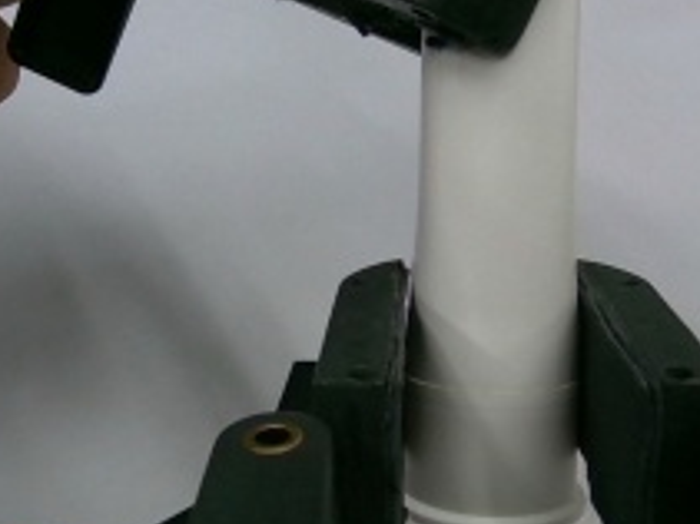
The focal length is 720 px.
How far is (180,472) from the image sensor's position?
0.162 meters

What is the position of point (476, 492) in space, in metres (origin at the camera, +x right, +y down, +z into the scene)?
(0.014, 0.026, 0.080)

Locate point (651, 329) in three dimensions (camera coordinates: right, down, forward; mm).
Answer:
(33, 7, 75)

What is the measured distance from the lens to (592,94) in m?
0.295

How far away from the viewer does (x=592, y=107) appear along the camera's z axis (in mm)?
287

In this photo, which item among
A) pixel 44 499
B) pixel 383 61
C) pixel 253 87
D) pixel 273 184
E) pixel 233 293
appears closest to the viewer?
pixel 44 499

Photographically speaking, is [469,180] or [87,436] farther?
[87,436]

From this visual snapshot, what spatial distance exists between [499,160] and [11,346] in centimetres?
15.4

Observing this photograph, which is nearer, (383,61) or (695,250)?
(695,250)

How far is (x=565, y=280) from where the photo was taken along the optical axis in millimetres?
83

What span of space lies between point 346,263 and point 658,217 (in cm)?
10.6

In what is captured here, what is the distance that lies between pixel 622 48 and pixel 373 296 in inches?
11.54

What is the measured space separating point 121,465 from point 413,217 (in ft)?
0.374

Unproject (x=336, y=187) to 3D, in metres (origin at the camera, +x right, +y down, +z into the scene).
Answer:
(-0.004, -0.025, 0.243)

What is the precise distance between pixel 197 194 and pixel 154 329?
5.9 cm

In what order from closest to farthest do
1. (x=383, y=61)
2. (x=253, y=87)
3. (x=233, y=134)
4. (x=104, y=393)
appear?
1. (x=104, y=393)
2. (x=233, y=134)
3. (x=253, y=87)
4. (x=383, y=61)

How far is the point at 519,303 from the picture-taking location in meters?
0.080

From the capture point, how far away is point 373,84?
0.297m

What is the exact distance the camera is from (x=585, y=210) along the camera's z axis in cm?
23.5

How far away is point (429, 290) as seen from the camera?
8.5cm

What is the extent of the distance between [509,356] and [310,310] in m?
0.124

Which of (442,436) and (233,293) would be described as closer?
(442,436)

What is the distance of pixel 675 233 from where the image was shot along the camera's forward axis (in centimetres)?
22.6
